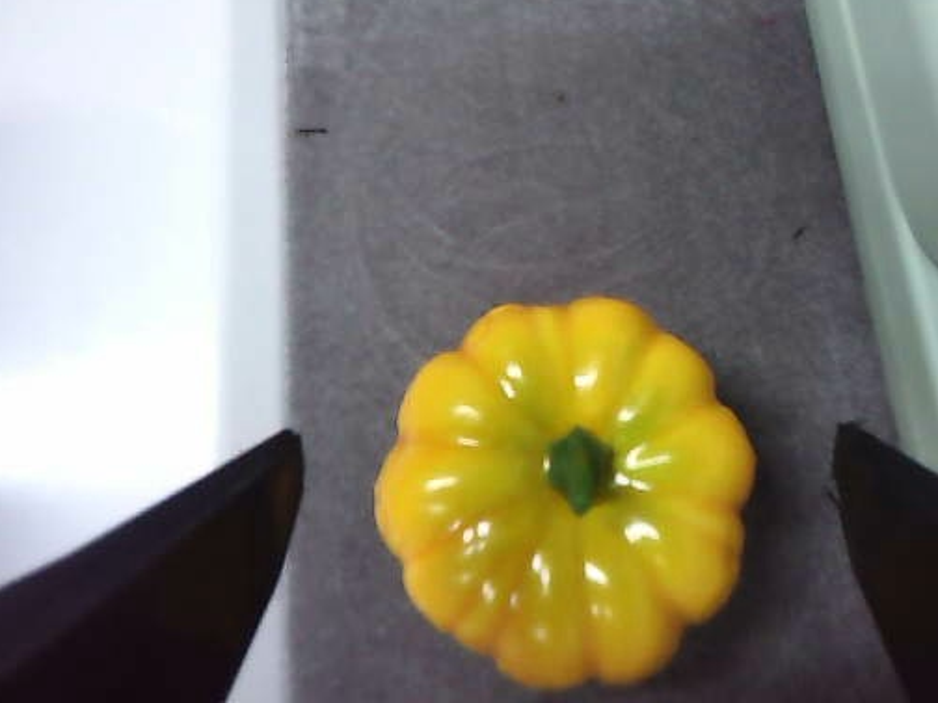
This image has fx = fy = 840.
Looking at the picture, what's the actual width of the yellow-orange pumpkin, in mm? It measures about 74 mm.
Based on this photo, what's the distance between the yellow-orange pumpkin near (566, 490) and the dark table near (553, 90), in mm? Close to 127 mm.
